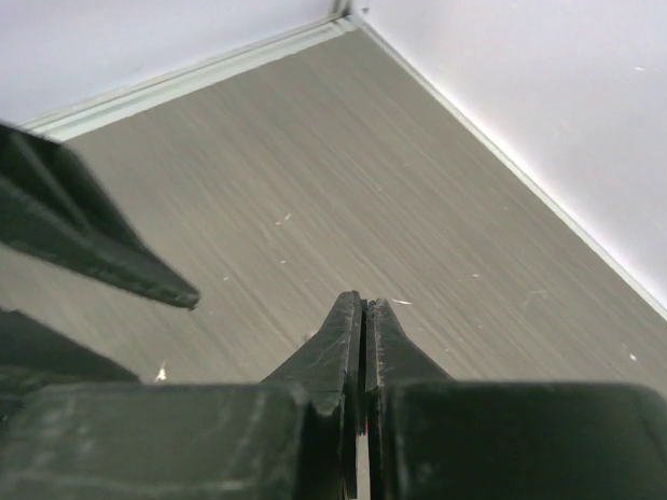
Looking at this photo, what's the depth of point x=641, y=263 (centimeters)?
about 70.0 cm
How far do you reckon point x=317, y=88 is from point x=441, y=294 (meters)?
about 0.385 m
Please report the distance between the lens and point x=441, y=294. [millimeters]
about 618 mm
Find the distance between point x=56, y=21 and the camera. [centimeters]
about 58.7 cm
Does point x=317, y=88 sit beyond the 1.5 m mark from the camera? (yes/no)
no
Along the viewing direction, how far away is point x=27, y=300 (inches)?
about 20.1 in
